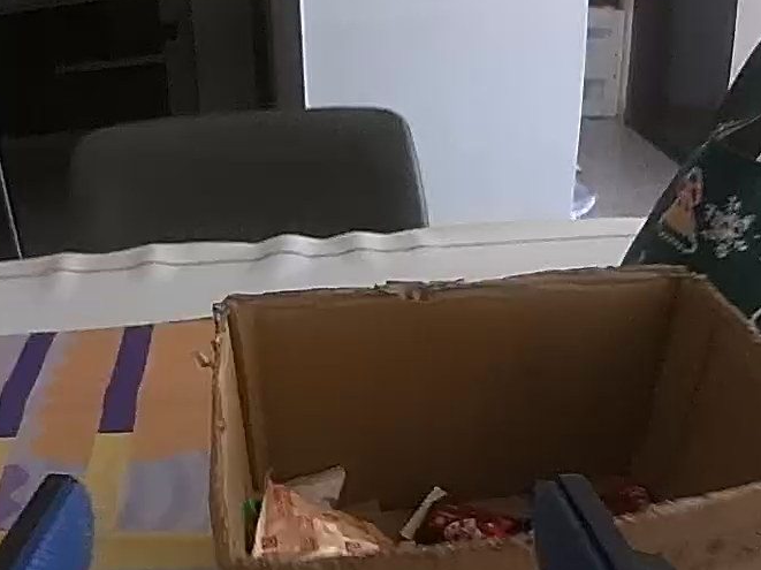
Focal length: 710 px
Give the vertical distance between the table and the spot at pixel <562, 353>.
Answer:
10.9 cm
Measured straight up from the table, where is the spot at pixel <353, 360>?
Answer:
11.7 cm
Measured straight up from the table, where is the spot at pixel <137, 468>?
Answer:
0.0 cm
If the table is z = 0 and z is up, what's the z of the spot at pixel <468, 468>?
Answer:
3.6 cm
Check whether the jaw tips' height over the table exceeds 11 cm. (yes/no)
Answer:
yes
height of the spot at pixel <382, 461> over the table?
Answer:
4.8 cm
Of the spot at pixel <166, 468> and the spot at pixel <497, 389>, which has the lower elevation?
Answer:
the spot at pixel <166, 468>
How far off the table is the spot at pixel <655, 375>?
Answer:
8.8 cm
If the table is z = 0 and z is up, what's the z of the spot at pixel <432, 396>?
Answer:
9.0 cm
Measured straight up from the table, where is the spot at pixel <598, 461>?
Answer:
2.7 cm
